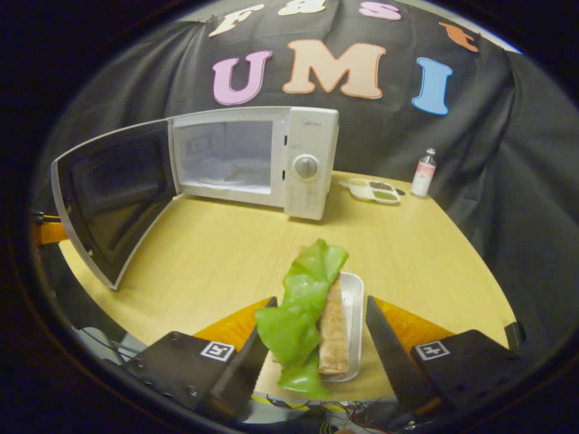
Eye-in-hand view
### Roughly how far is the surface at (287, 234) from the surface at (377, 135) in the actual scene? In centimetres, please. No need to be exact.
54

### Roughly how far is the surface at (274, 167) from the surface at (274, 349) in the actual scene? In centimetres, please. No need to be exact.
37

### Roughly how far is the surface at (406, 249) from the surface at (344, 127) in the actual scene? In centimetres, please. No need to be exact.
53

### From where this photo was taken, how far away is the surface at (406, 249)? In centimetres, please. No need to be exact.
33

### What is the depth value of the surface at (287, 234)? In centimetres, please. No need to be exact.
37

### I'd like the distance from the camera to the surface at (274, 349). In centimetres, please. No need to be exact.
8

